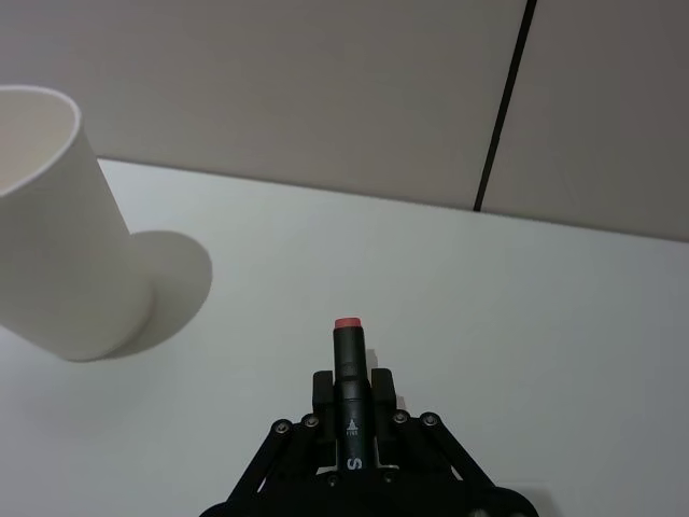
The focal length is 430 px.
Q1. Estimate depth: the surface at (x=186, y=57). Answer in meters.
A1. 0.256 meters

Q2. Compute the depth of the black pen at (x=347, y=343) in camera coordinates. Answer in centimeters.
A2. 16.2 centimeters

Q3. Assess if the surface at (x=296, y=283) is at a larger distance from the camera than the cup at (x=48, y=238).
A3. Yes

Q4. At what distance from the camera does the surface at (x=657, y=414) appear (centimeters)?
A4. 19.2 centimeters

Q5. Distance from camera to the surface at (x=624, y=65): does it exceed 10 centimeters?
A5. Yes

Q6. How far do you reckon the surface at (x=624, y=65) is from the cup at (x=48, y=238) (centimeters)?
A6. 25.3 centimeters

